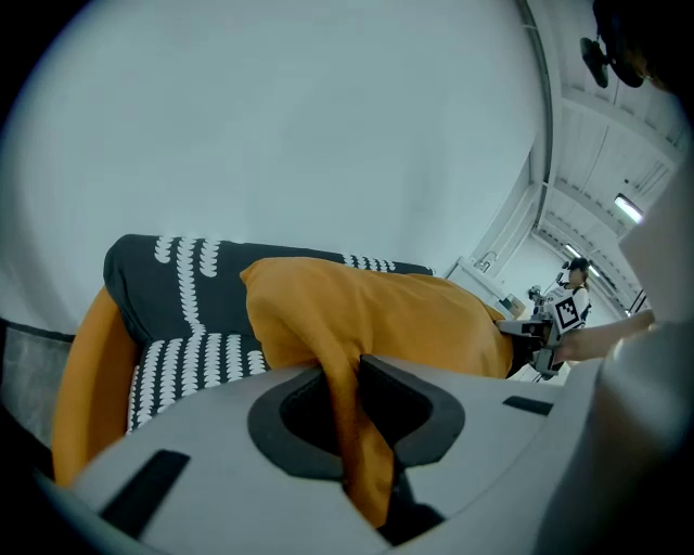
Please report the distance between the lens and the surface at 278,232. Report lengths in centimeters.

It's 47.2 cm away.

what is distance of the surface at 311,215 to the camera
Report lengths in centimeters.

Maybe 49.0 cm.

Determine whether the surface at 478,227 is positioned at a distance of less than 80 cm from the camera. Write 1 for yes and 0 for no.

0

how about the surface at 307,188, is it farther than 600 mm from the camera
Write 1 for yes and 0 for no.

0

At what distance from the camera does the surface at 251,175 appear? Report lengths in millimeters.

338 mm from the camera.

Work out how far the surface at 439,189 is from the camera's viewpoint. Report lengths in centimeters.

I'd say 66.0 cm.

